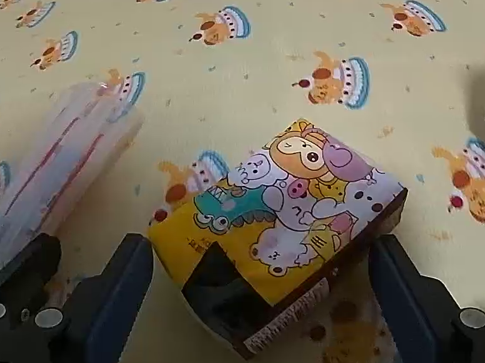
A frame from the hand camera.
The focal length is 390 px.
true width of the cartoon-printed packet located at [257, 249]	4.9 centimeters
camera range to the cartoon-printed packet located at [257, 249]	11.0 centimeters
